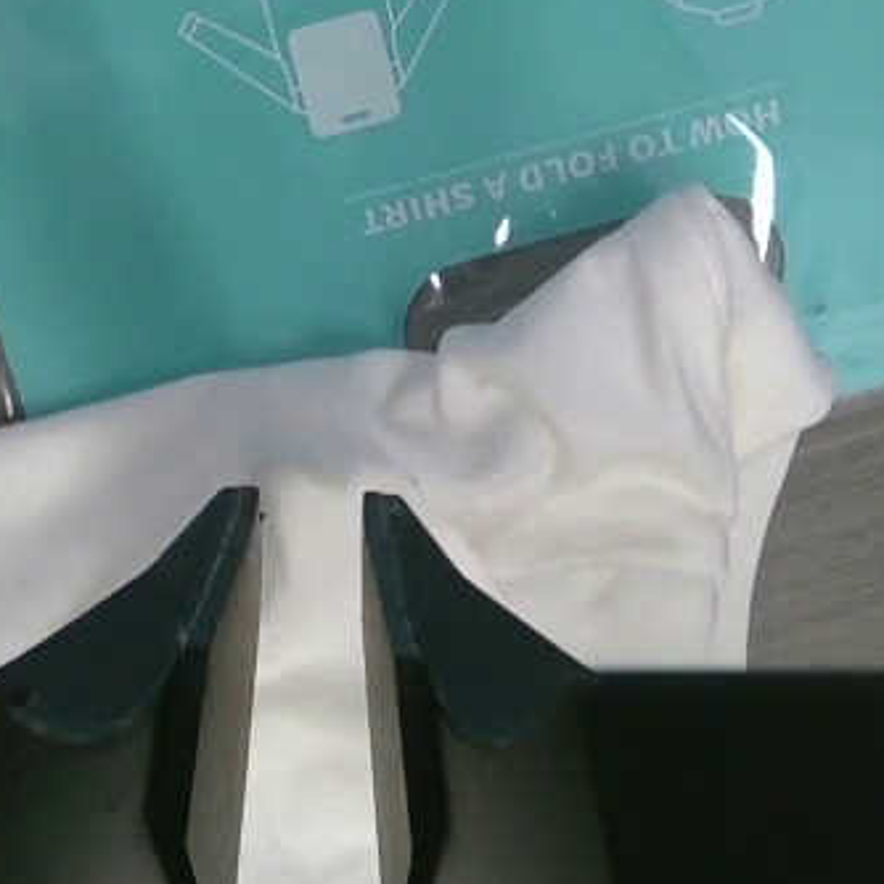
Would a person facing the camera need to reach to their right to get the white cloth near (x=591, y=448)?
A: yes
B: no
B: no
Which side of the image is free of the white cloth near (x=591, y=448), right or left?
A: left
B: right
A: left
